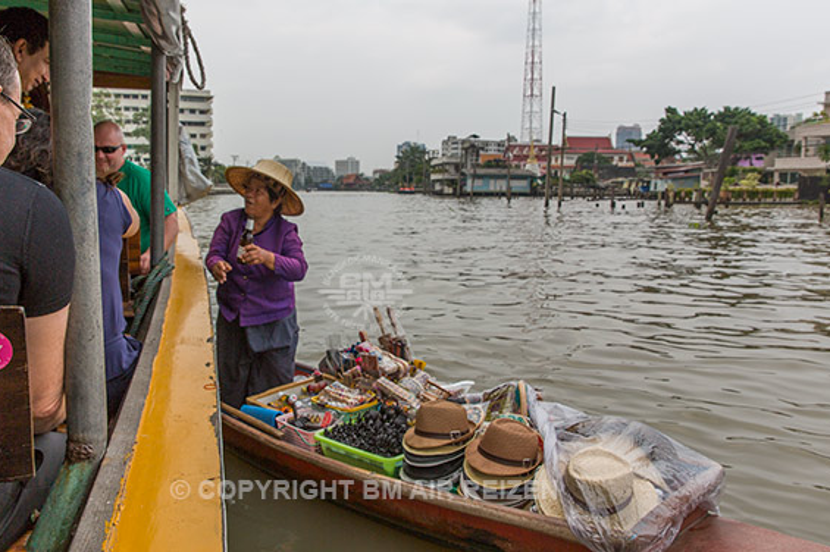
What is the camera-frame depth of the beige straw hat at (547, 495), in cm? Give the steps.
Edges: (540, 465), (559, 518)
Actual size across the view ≈ 27.7 cm
Size in pixels = sqrt((559 - 540)^2 + (518 - 465)^2) = 56 px
Focal length ≈ 660 px
Depth = focal length * actual size / size in pixels = 660 * 27.7 / 56 = 326.5 cm
